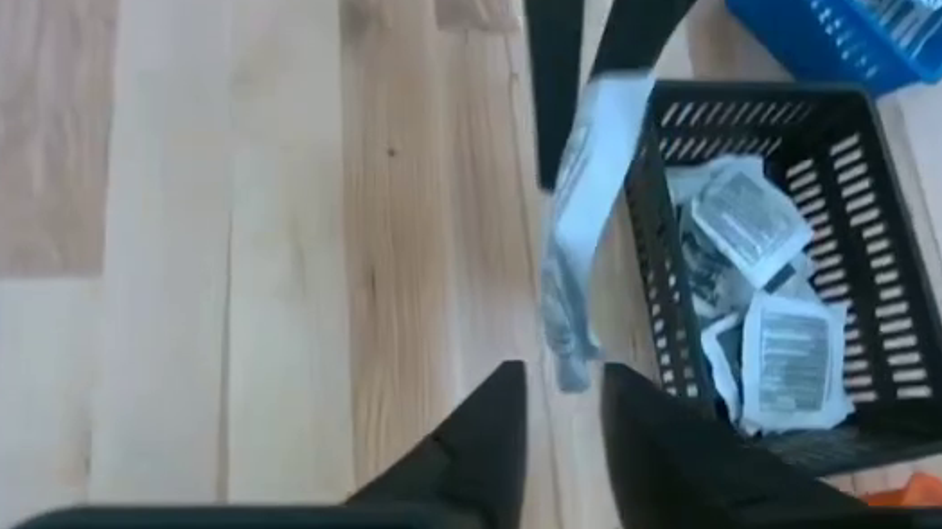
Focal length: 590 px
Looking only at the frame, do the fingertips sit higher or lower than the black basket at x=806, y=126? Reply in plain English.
In the frame, the fingertips appear lower than the black basket at x=806, y=126.
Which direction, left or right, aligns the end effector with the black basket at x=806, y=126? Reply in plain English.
Easy: right.
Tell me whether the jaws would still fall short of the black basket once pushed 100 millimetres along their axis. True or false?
true
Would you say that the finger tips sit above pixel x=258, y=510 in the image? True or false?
True.
